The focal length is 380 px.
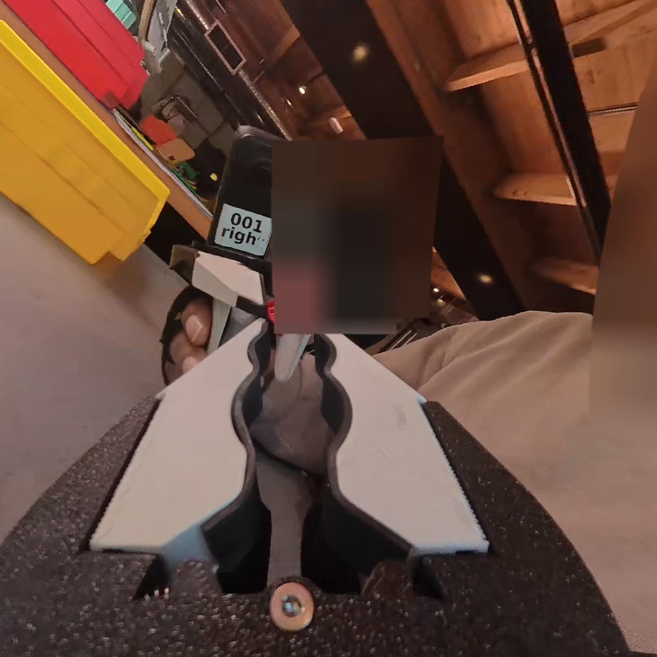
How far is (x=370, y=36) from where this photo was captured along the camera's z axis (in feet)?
12.543

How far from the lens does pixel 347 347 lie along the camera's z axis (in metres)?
0.118

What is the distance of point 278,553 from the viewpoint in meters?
0.258

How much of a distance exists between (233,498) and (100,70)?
0.744 m

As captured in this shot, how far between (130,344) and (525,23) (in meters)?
3.366

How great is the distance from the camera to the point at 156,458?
2.92 inches

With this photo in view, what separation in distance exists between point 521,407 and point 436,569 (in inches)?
12.00

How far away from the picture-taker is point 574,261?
461.7 centimetres

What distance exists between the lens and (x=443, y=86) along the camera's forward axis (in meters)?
3.938

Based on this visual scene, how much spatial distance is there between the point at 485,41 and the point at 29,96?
14.043ft

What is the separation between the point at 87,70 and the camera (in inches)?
23.08

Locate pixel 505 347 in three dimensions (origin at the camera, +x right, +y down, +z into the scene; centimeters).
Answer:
(16.9, 2.4, 38.5)

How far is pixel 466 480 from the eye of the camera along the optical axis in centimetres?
7.5

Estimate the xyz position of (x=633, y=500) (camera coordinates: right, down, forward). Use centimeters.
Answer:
(18.4, 10.8, 23.8)

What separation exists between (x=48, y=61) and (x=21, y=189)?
335 mm

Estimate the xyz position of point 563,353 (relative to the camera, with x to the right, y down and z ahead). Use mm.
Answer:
(203, 27, 351)

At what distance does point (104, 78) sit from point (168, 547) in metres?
0.747

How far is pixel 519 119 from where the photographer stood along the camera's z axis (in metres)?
3.911
